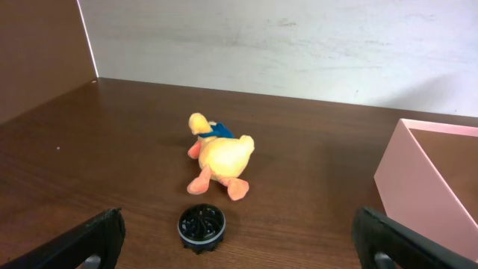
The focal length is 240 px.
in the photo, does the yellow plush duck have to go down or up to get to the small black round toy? down
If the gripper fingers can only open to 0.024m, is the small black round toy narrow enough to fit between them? No.
